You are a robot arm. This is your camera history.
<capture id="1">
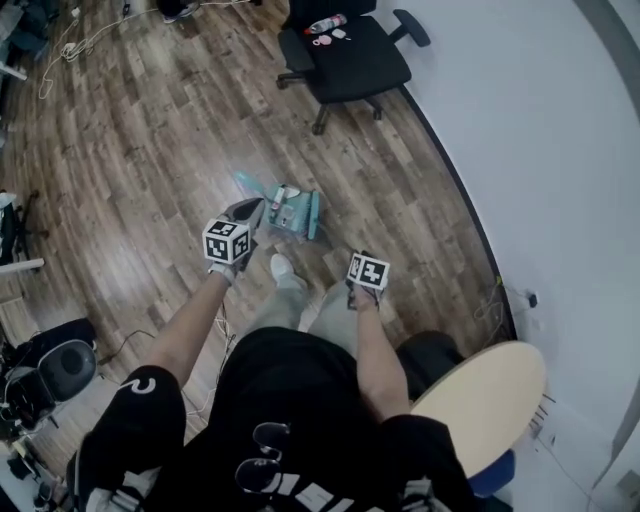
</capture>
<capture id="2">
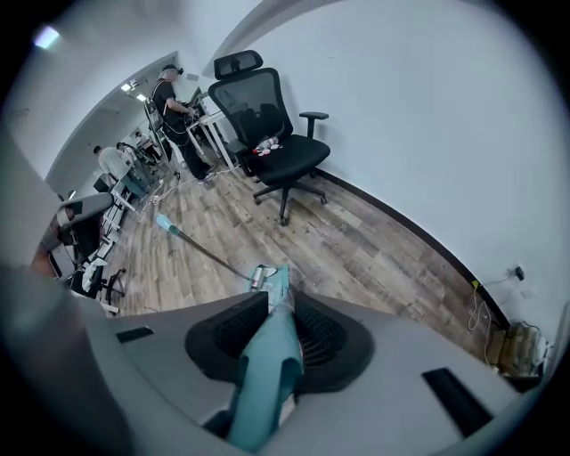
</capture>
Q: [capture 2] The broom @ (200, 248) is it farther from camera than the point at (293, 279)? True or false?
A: false
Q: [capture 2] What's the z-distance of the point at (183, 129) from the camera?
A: 1.224 metres
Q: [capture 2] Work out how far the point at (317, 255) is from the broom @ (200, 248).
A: 0.704 metres
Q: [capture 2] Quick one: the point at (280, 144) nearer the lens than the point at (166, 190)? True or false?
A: true
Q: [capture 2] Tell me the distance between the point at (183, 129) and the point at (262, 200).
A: 1.397 metres
